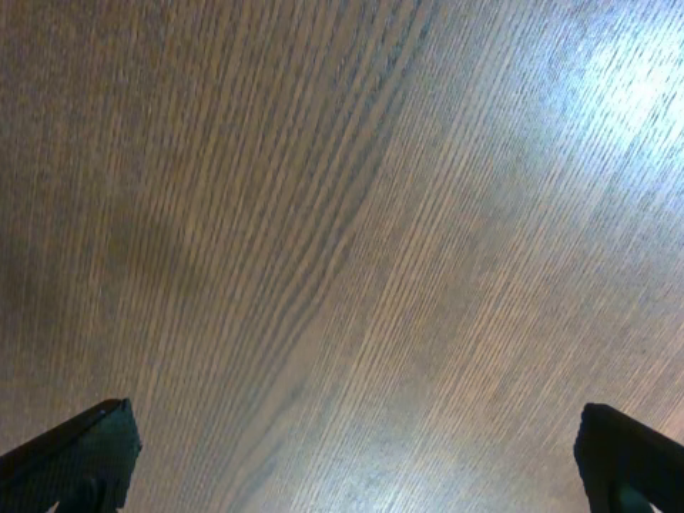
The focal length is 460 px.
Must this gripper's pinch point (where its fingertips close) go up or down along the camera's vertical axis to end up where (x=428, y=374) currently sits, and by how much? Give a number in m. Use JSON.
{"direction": "down", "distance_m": 0.023}

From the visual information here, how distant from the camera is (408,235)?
0.19 meters

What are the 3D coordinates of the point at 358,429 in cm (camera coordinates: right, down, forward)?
(0.8, 8.7, 23.2)

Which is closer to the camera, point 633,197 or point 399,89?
point 399,89

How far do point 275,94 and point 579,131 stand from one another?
0.401 ft

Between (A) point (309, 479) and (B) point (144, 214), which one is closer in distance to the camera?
(B) point (144, 214)

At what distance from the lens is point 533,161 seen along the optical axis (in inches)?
7.39

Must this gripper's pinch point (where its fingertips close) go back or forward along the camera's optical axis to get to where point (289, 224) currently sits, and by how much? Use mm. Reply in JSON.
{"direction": "forward", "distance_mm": 89}

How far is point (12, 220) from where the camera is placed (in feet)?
0.55

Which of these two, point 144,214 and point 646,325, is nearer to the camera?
point 144,214

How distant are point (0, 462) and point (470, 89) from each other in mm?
171

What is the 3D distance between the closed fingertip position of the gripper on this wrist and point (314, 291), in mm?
105

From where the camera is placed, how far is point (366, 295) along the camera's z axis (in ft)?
0.66

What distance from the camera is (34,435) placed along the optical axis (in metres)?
0.21

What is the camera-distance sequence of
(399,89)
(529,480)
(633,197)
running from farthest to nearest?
(529,480)
(633,197)
(399,89)

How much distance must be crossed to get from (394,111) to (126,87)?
9.4cm

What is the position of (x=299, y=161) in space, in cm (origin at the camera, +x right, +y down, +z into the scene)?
(-1.6, -3.6, 17.5)

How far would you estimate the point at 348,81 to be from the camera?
0.17 meters

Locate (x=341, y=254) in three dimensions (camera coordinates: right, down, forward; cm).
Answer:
(0.0, -0.1, 19.2)

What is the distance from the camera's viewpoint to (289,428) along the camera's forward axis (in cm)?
22.6

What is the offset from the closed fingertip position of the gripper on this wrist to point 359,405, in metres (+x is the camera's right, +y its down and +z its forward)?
(0.007, 0.038, 0.131)

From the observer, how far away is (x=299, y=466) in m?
0.24

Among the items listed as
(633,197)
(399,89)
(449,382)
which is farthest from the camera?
(449,382)

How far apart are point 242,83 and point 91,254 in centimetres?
8.7

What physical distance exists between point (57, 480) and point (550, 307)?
206 mm

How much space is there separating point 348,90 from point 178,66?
5.8cm

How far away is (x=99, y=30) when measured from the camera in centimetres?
14.9
